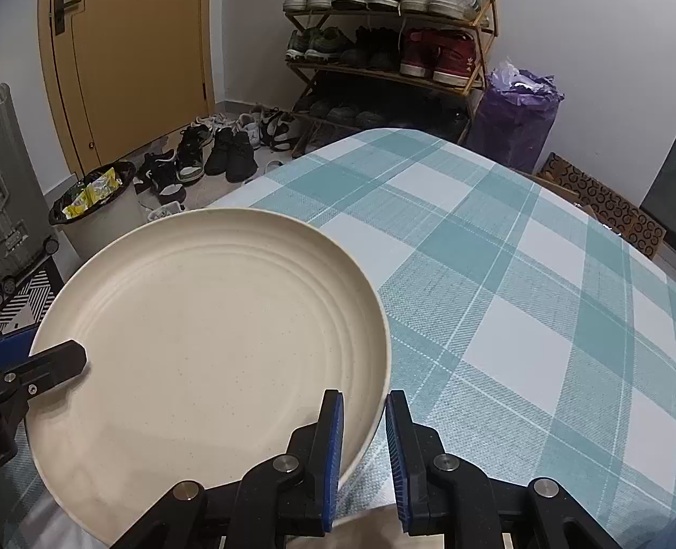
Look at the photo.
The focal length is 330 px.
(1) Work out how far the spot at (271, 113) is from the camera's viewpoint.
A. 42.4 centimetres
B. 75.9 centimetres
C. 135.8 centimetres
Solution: C. 135.8 centimetres
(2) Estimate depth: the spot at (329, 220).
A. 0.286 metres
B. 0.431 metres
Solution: A. 0.286 metres
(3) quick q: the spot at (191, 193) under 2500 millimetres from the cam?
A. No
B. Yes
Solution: B. Yes
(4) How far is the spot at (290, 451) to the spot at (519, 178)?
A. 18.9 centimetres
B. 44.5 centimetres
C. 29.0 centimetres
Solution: B. 44.5 centimetres
